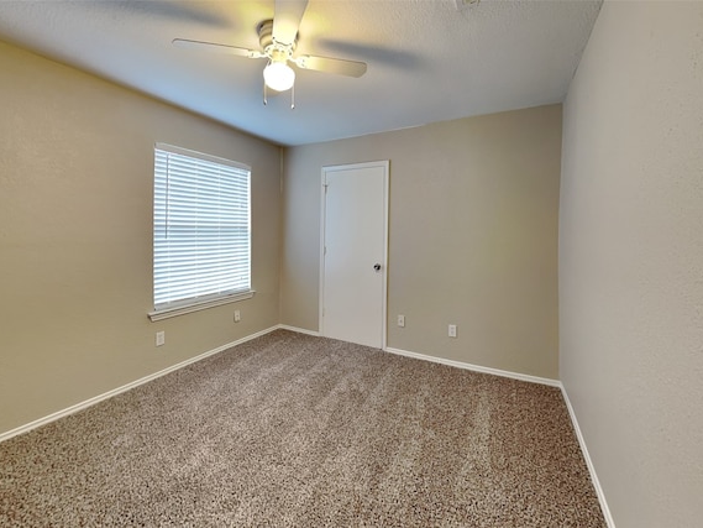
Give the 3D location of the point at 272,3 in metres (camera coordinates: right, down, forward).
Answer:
(-0.38, -1.25, 1.54)

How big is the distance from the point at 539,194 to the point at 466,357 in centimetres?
160

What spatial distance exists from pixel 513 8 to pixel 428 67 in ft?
2.03

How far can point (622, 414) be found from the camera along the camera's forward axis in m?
1.30

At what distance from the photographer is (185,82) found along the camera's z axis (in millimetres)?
2310

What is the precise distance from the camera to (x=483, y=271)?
3.02 meters

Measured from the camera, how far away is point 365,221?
3600mm

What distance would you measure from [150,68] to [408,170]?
91.0 inches

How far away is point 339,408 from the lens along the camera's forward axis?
235 centimetres

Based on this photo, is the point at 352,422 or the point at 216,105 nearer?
the point at 352,422

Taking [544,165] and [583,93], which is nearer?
[583,93]

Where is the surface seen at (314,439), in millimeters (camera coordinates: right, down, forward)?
(-233, 1086, 1986)

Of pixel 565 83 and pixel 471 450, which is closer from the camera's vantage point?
pixel 471 450

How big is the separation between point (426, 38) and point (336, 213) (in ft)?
7.02

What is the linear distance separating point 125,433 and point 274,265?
7.97ft

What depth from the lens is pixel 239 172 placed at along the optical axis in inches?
139

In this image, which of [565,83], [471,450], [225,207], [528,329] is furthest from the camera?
[225,207]

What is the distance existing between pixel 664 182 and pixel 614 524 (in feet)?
4.49

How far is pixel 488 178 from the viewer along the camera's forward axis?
2957 millimetres

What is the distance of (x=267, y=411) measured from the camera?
2.29 metres

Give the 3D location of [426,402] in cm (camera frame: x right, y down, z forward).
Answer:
(57, 105, 246)

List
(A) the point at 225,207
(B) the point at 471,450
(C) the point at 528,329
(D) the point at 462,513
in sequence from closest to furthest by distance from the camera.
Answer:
(D) the point at 462,513, (B) the point at 471,450, (C) the point at 528,329, (A) the point at 225,207

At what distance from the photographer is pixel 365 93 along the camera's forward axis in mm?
2502
